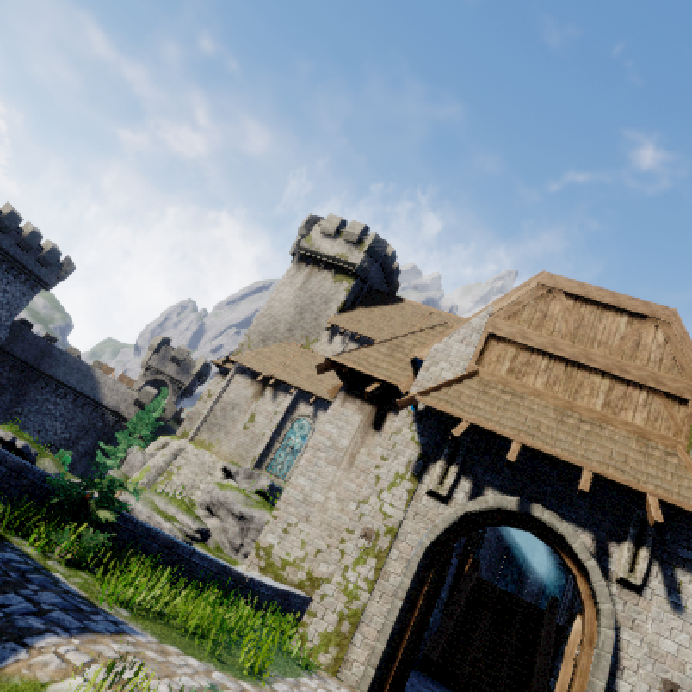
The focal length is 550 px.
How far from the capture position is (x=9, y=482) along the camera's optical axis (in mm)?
10157

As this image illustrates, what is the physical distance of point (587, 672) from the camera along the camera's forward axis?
31.0ft

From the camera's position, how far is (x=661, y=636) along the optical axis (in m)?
9.29

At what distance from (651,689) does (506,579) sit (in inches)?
1308

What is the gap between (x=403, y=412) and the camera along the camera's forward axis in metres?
12.0

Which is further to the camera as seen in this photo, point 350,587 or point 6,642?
point 350,587

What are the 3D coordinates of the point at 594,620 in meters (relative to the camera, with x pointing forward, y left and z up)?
(9.72, -4.29, -4.60)

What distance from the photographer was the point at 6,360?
5517 cm

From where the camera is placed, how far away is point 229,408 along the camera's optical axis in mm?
37229

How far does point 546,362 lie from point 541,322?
98cm

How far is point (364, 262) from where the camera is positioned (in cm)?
4288

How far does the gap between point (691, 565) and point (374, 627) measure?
5.61m

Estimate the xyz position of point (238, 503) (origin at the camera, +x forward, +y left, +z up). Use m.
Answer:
(19.90, 3.48, -5.11)

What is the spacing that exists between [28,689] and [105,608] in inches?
103

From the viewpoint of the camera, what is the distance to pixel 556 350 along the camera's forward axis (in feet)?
38.6

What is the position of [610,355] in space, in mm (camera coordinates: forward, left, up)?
(11486, -5722, -168)

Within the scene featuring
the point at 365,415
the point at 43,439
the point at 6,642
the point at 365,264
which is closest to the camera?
the point at 6,642

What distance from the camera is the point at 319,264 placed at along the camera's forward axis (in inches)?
1753

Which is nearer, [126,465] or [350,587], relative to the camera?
[350,587]

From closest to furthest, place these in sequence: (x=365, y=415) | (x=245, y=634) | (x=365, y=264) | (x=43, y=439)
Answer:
1. (x=245, y=634)
2. (x=365, y=415)
3. (x=365, y=264)
4. (x=43, y=439)

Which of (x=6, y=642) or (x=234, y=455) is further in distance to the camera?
(x=234, y=455)

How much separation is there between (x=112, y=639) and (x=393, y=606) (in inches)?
209

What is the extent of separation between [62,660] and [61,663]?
0.04 metres
